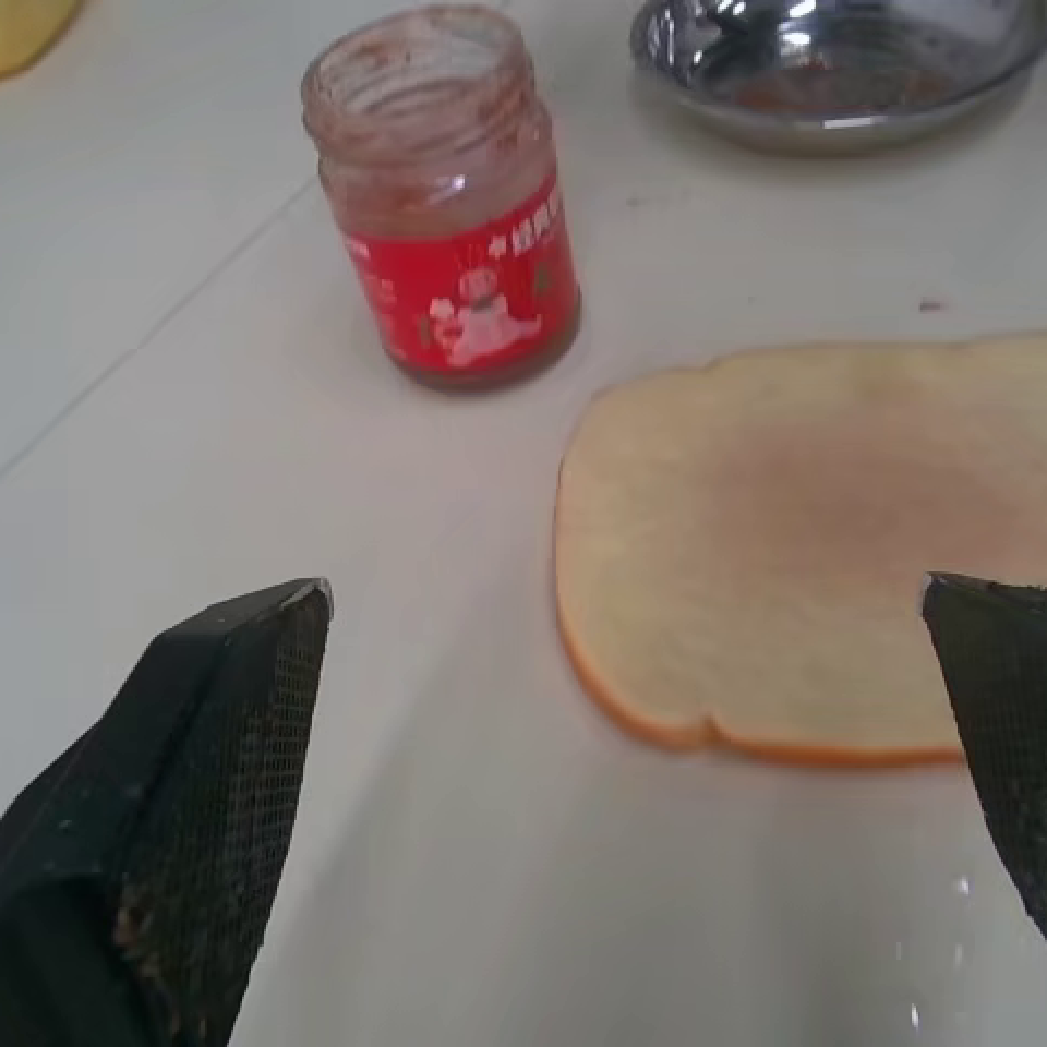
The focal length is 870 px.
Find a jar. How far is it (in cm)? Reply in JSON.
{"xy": [428, 121], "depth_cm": 18.3}
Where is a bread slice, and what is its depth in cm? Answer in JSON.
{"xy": [762, 502], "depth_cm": 18.9}
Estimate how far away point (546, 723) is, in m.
0.178
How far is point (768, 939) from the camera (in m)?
0.147
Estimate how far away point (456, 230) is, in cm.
19.9
